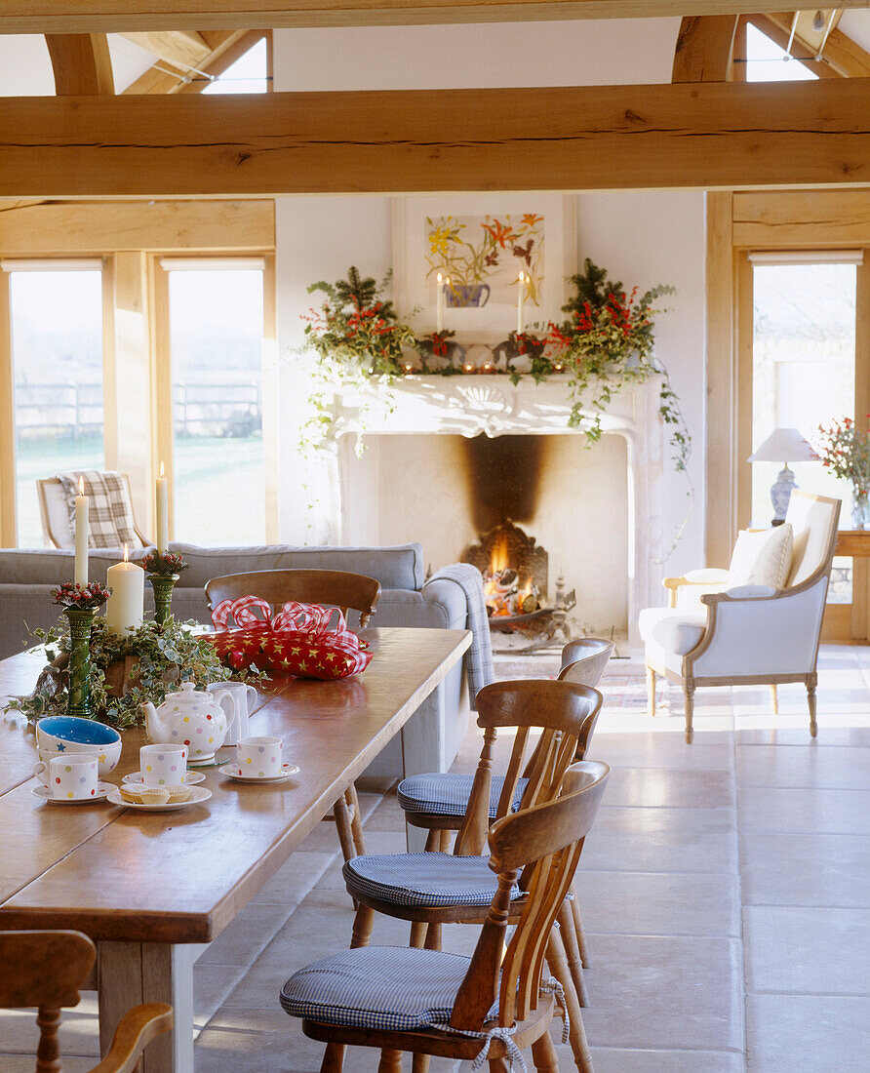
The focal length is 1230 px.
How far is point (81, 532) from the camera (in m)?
2.36
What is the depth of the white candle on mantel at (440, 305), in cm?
704.7
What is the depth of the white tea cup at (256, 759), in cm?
197.2
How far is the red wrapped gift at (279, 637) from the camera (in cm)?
280.1
